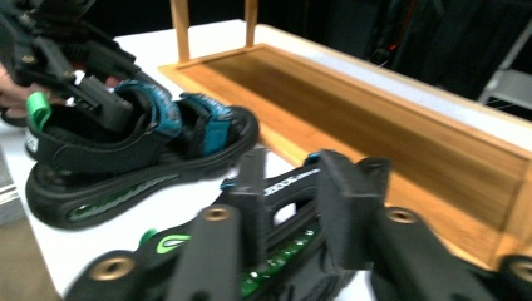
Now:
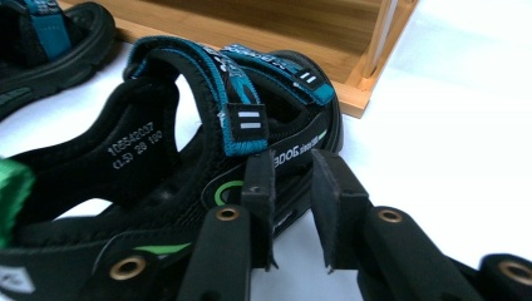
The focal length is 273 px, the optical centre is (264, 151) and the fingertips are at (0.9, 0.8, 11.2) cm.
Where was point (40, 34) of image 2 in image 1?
[207, 134]
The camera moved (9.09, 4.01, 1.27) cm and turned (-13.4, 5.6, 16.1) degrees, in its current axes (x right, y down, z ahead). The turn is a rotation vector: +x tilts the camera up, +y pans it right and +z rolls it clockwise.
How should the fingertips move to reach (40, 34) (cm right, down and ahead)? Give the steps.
Match in image 1: (207, 134)
Lens distortion: small
With the camera's turn undone = (207, 134) rotated by (13.4, -5.6, -16.1) degrees = (164, 89)
Disparity in x = 164 - 40 = 124 px
Pixels from centre = 164 - 264 = -100 px
Depth = (focal length × move right - pixels from centre × move ahead) / disparity = (273 × 9.09 - (-100) × 1.27) / 124 = (2481.57 - (-127)) / 124 = 2608.57 / 124 = 21.0 cm
Right of the camera ≈ -17.4 cm
Down from the camera ≈ -9.1 cm
From the fingertips = (right, down, depth) - fingertips = (-17.4, -9.1, 21.0) - (0.9, 0.8, 11.2) = (-18.3, -9.9, 9.8) cm
Between the fingers? no
